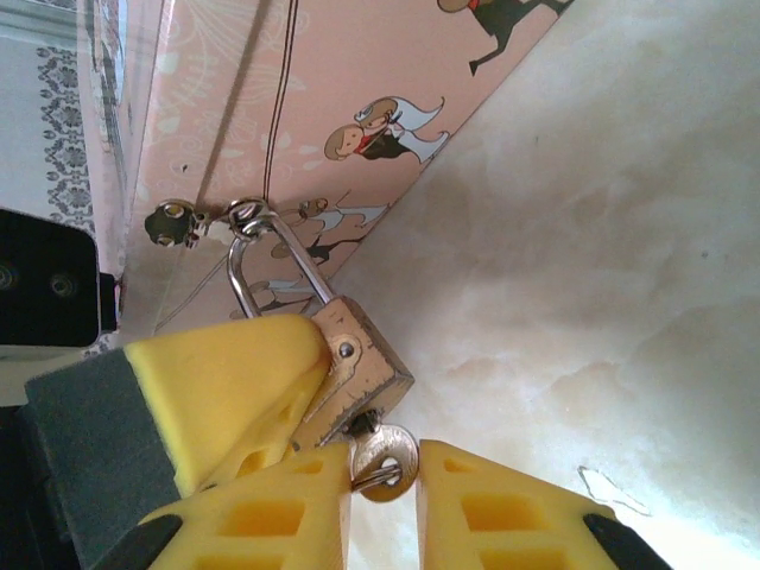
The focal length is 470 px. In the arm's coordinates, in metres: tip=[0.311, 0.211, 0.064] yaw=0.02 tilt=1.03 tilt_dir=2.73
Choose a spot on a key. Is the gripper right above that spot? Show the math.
Key: at (386, 458)
Going straight down, the gripper lands at: (383, 466)
Gap right in the image ≈ 0.001 m
Gap up in the image ≈ 0.003 m
Image right, in the arm's axes = (cos(yaw), sin(yaw)) = (cos(0.02), sin(0.02)) = (1.000, 0.020)
Image up, in the arm's axes = (-sin(yaw), cos(yaw)) = (-0.020, 1.000)
Move = gap right × image right + gap up × image up = 0.001 × (1.000, 0.020) + 0.003 × (-0.020, 1.000) = (0.001, 0.003) m
New position = tip + move = (0.311, 0.211) + (0.001, 0.003) = (0.312, 0.214) m
Length of the move = √(0.001² + 0.003²) = 0.003 m
Lined up (within 0.02 m)? 0.003 < 0.02, so yes
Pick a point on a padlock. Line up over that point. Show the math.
Padlock: at (358, 368)
Going straight down, the gripper lands at: (383, 466)
Gap right in the image ≈ -0.010 m
Gap up in the image ≈ 0.018 m
Image right, in the arm's axes = (cos(yaw), sin(yaw)) = (cos(0.02), sin(0.02)) = (1.000, 0.020)
Image up, in the arm's axes = (-sin(yaw), cos(yaw)) = (-0.020, 1.000)
Move = gap right × image right + gap up × image up = -0.010 × (1.000, 0.020) + 0.018 × (-0.020, 1.000) = (-0.010, 0.018) m
New position = tip + move = (0.311, 0.211) + (-0.010, 0.018) = (0.301, 0.229) m
Length of the move = √((-0.010)² + 0.018²) = 0.021 m
Lined up to begin with (within 0.02 m)? 0.021 ≥ 0.02, so no
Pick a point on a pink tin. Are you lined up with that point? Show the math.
Pink tin: at (297, 119)
Going straight down, the gripper lands at: (383, 466)
Gap right in the image ≈ -0.034 m
Gap up in the image ≈ 0.076 m
Image right, in the arm's axes = (cos(yaw), sin(yaw)) = (cos(0.02), sin(0.02)) = (1.000, 0.020)
Image up, in the arm's axes = (-sin(yaw), cos(yaw)) = (-0.020, 1.000)
Move = gap right × image right + gap up × image up = -0.034 × (1.000, 0.020) + 0.076 × (-0.020, 1.000) = (-0.036, 0.075) m
New position = tip + move = (0.311, 0.211) + (-0.036, 0.075) = (0.275, 0.286) m
Length of the move = √((-0.036)² + 0.075²) = 0.083 m
Lined up (within 0.02 m)? 0.083 ≥ 0.02, so no
